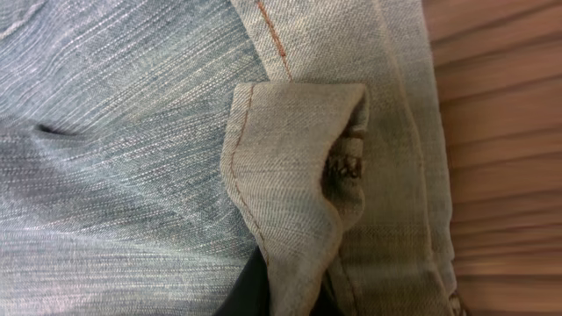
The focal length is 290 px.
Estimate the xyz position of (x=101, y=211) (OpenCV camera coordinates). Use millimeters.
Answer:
(-72, 23, 115)

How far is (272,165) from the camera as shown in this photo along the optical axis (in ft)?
0.277

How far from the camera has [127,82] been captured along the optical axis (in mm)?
105

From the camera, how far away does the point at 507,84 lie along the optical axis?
78 mm

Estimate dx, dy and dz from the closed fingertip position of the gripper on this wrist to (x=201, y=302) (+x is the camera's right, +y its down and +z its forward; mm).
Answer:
(-31, 24, 19)

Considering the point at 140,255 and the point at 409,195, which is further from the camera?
the point at 140,255

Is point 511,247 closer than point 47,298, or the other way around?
point 511,247

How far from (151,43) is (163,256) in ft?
0.267

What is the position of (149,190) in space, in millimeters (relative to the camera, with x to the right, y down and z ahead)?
(-49, 13, 108)

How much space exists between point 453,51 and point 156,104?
0.325 ft

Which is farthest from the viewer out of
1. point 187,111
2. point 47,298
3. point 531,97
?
point 47,298

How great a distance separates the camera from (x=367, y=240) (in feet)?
0.291

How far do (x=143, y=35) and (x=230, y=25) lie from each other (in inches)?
1.29

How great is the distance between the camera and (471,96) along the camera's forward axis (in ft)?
0.264

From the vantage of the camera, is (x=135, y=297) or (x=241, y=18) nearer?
(x=241, y=18)

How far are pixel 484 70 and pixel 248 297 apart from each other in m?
0.086

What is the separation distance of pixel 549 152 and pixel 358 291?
6.7cm

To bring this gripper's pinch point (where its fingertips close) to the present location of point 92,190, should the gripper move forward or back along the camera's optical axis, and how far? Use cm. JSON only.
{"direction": "forward", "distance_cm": 2.0}

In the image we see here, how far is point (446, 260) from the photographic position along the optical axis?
0.290ft

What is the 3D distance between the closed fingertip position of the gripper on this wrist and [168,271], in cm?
5.0

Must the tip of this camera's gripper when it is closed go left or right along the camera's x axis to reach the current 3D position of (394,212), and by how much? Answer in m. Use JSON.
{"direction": "right", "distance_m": 0.036}

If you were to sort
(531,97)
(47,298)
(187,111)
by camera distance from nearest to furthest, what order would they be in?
1. (531,97)
2. (187,111)
3. (47,298)

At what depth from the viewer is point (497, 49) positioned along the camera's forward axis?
77 millimetres

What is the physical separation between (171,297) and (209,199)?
1.92 inches

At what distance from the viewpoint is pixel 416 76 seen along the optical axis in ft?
0.273

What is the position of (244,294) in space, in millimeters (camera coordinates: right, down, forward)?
(-7, 30, 61)

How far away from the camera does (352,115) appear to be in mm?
85
